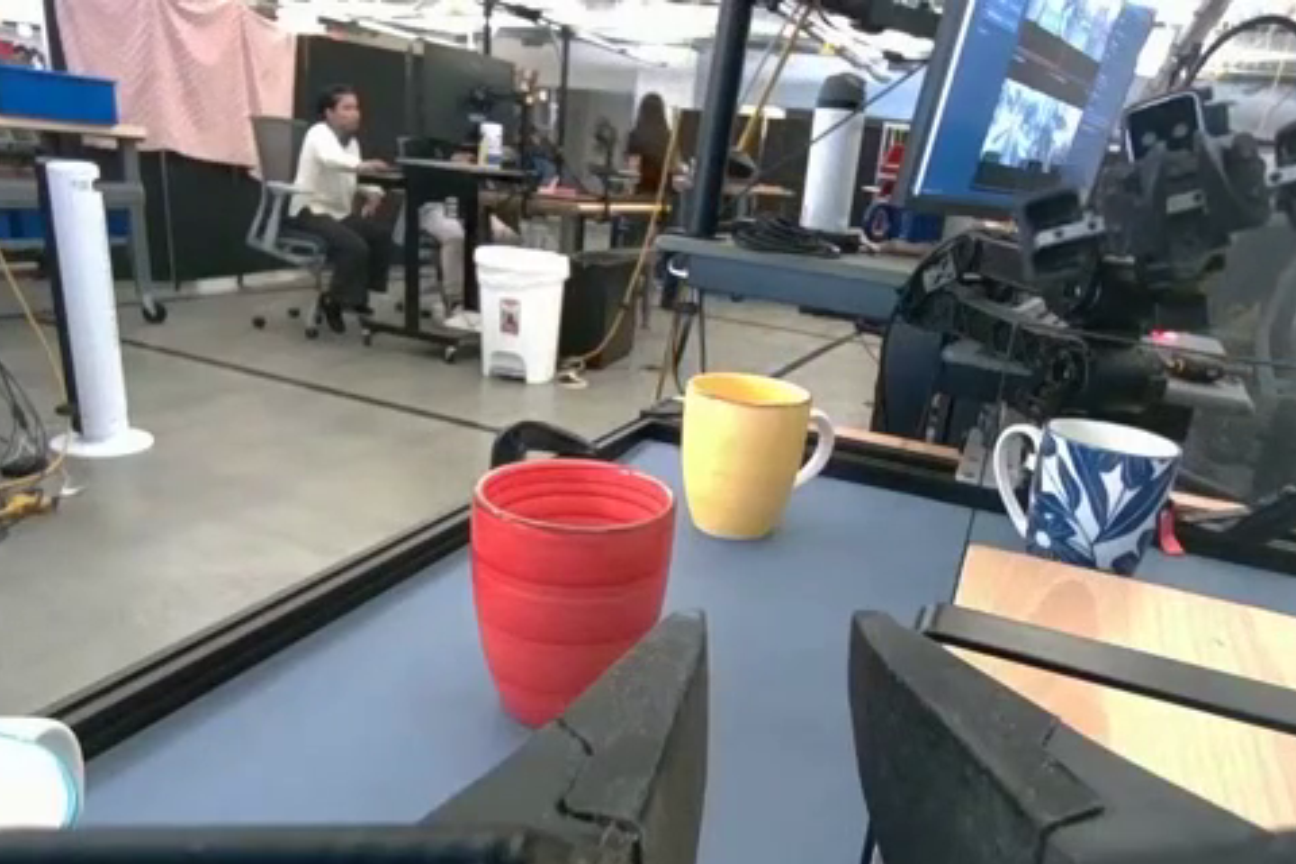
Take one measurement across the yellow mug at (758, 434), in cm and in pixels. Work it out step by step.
Actual size ≈ 11.8 cm
Opposite edges: (752, 537), (762, 375)
Size in the image = √((762 − 752)² + (537 − 375)²) = 162 px
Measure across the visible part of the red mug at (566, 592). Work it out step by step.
Actual size ≈ 8.2 cm
Opposite edges: (476, 592), (665, 592)
Size in the image = 665 − 476 = 189 px
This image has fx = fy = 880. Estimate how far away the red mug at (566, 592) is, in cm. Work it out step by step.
Distance from the camera = focal length × actual size / size in the image = 880 × 8.2 / 189 = 38.2 cm
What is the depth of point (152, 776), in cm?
34.2
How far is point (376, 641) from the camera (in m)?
0.448
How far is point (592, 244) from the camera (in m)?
4.412
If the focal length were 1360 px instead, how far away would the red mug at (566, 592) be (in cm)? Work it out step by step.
Distance from the camera = focal length × actual size / size in the image = 1360 × 8.2 / 189 = 59.0 cm
